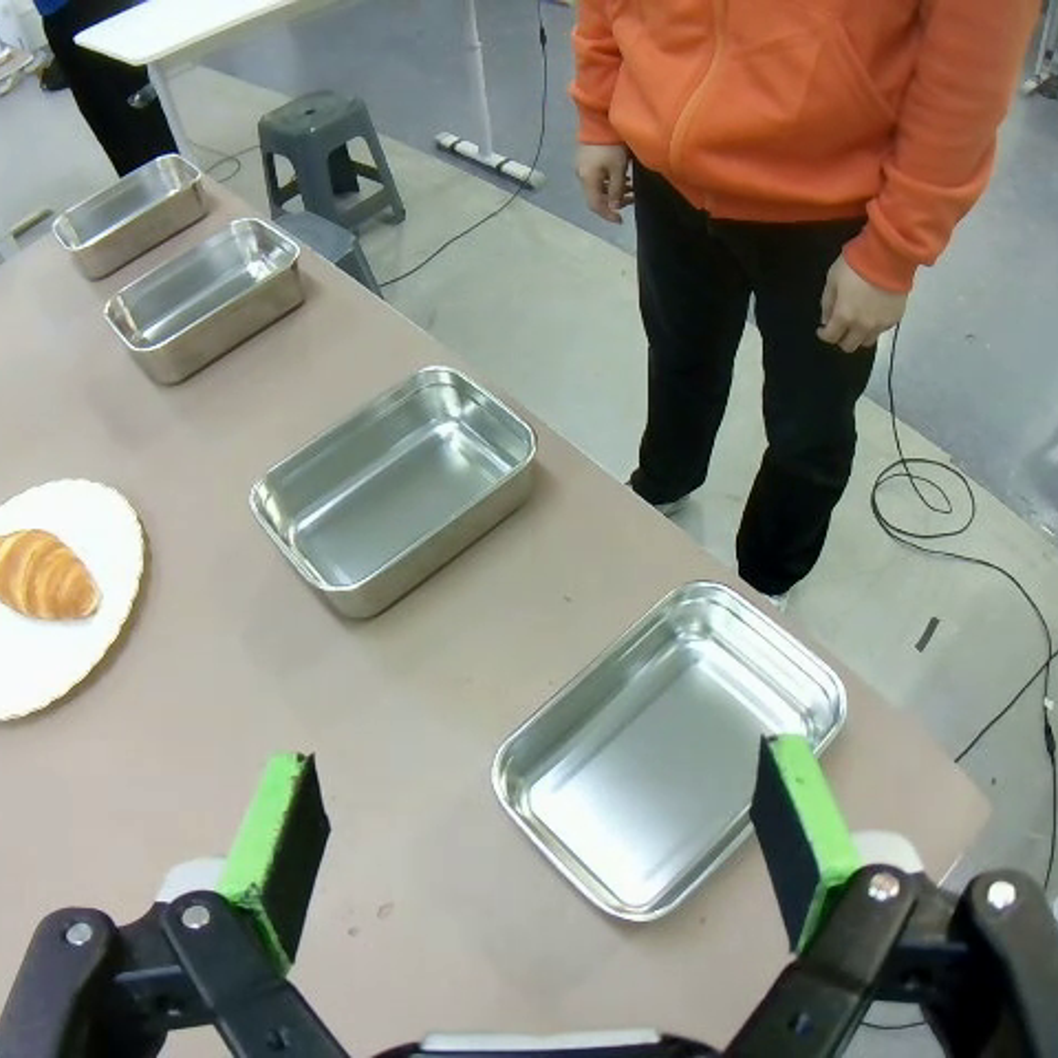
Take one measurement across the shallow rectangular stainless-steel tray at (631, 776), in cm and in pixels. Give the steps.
Physical size ~ 18.4 cm
Edges: (553, 862), (784, 631)
Size in pixels = sqrt((784 - 553)**2 + (862 - 631)**2) = 327 px
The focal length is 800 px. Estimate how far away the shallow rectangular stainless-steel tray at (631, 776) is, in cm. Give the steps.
Depth = focal length * physical size / size in pixels = 800 * 18.4 / 327 = 45.0 cm
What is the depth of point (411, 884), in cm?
43.1
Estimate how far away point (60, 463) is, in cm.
65.5
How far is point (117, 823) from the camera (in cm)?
46.5
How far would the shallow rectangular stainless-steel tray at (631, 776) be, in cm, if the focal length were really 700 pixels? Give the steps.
Depth = focal length * physical size / size in pixels = 700 * 18.4 / 327 = 39.4 cm
